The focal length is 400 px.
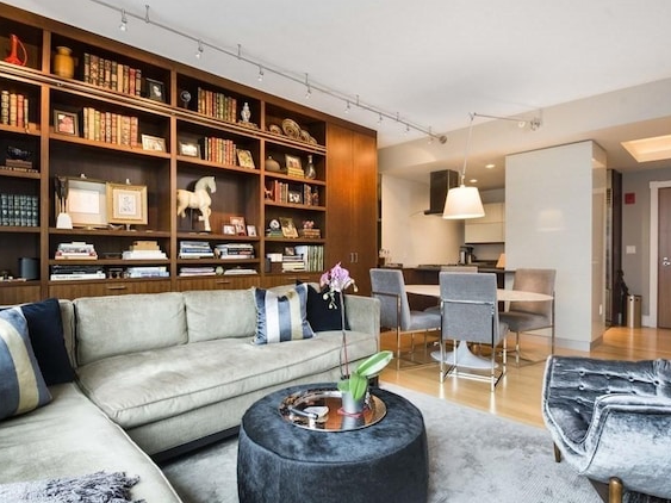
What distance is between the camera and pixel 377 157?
18.4ft

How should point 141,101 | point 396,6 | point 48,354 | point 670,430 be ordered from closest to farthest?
point 670,430, point 48,354, point 396,6, point 141,101

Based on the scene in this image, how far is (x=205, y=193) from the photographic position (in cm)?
377

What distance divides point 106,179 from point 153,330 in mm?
1632

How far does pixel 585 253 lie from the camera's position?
442cm

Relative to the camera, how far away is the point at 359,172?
4.99 metres

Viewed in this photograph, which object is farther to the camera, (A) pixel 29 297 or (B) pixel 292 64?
(B) pixel 292 64

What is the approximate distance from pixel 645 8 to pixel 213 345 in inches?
139

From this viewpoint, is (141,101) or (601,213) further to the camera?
(601,213)

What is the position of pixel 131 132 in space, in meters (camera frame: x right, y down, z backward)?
(-1.67, -0.97, -3.22)

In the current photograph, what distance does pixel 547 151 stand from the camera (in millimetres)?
4709

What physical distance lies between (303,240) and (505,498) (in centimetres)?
321

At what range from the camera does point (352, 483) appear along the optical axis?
1.25m

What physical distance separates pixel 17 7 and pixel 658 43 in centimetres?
457

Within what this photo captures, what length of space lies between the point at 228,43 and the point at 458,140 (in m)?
3.16

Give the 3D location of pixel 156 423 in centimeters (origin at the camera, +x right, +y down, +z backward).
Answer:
(-81, 78, -179)

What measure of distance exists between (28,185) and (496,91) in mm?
4122

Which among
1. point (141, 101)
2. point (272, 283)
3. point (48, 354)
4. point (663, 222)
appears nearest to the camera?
point (48, 354)

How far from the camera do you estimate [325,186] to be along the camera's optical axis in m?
4.62

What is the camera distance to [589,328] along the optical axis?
4.42 meters

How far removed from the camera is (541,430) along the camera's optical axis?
2316 millimetres

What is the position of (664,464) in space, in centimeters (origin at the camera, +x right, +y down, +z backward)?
(98, 64, -119)

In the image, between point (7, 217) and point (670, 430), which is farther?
point (7, 217)
